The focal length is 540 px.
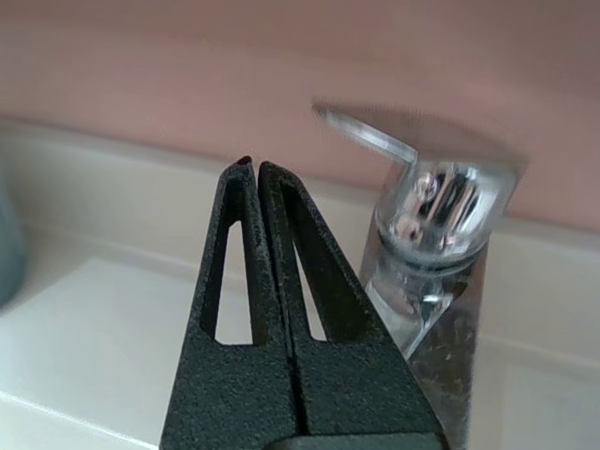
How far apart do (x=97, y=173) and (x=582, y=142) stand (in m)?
0.242

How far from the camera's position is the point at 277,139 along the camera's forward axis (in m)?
0.273

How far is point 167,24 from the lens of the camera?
24.3 cm

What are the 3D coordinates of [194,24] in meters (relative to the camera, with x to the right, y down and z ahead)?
(-0.049, -0.093, 0.241)

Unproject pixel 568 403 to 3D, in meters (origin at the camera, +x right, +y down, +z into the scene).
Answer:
(0.133, 0.090, 0.296)

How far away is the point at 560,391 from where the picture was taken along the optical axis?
11.82 inches

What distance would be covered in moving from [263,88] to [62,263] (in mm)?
179

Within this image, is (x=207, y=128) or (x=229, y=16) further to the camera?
(x=207, y=128)

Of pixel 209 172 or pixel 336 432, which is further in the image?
pixel 209 172

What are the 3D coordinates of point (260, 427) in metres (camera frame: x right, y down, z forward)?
(-0.005, 0.026, 0.070)

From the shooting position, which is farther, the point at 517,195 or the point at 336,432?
the point at 517,195

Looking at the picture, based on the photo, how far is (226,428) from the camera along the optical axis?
6.9 cm

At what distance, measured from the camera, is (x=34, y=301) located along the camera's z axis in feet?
1.016

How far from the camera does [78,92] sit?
28.1 centimetres

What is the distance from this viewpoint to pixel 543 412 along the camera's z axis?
29.2 centimetres

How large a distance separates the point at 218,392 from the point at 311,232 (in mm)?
44

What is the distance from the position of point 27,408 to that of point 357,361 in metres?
0.255

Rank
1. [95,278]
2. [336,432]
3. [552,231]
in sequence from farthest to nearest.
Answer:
1. [95,278]
2. [552,231]
3. [336,432]

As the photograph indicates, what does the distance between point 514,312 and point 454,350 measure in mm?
114

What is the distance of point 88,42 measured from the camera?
10.18 inches

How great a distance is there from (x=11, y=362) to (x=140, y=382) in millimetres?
76

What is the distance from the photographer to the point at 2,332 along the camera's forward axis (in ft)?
0.968

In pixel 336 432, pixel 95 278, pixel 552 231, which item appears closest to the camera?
pixel 336 432
